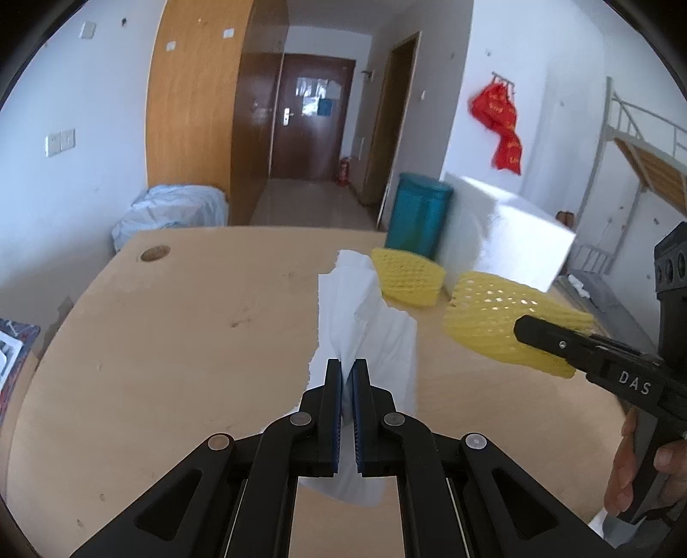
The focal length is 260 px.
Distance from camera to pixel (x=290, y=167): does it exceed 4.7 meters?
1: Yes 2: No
2
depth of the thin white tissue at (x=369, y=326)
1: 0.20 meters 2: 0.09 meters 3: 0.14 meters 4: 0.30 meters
3
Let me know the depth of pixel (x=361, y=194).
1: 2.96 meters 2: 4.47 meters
1
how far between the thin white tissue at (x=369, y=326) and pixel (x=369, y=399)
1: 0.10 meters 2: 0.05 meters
2
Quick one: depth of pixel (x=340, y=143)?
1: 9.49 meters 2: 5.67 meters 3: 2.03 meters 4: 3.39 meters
4
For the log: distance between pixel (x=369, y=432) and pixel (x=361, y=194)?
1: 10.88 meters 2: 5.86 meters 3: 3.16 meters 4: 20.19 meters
3
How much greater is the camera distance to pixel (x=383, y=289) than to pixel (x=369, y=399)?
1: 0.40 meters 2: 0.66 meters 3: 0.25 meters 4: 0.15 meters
3
